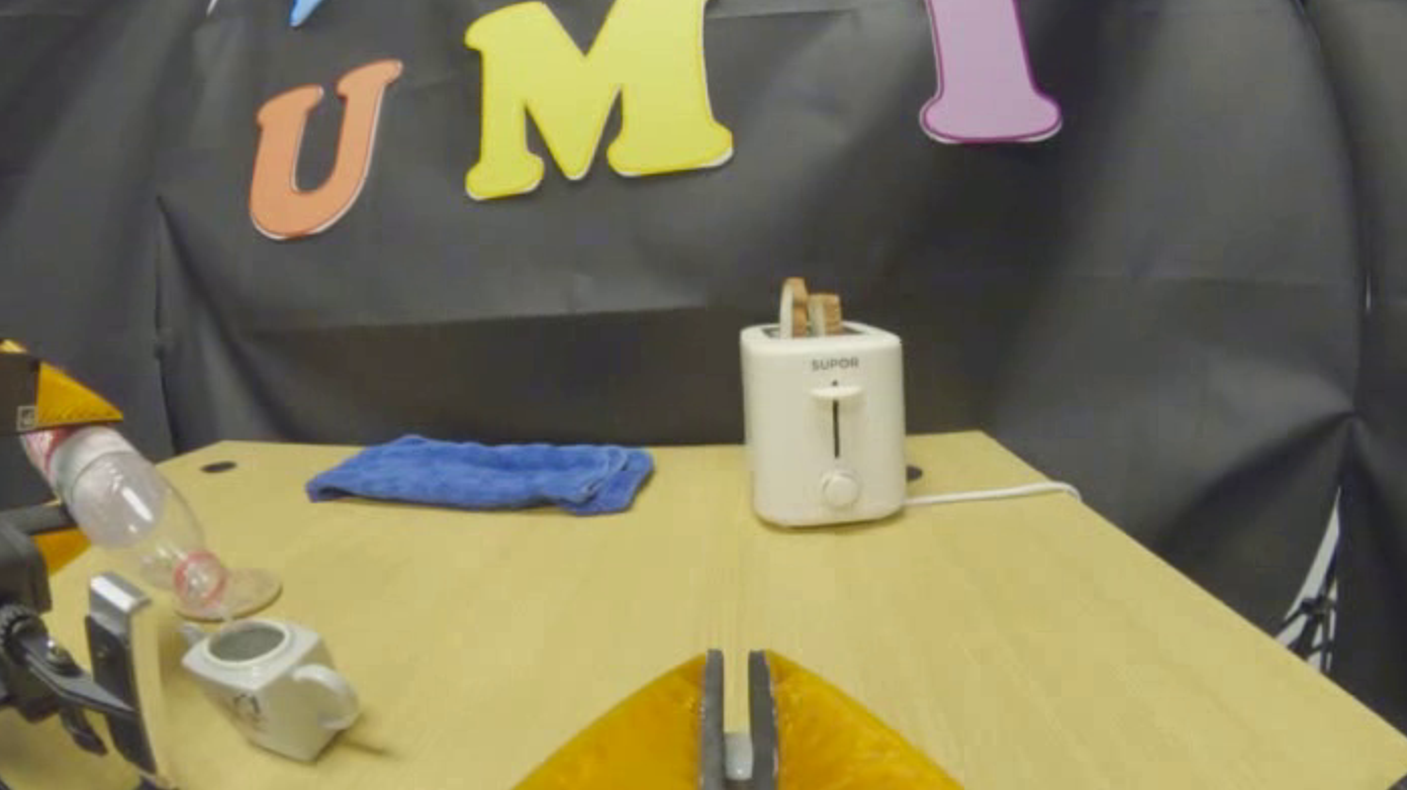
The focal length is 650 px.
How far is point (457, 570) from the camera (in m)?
0.438
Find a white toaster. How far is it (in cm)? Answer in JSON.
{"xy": [823, 380], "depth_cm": 49.0}
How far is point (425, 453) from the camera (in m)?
0.686
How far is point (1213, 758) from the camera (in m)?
0.167
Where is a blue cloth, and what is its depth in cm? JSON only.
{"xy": [419, 471], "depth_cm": 62.5}
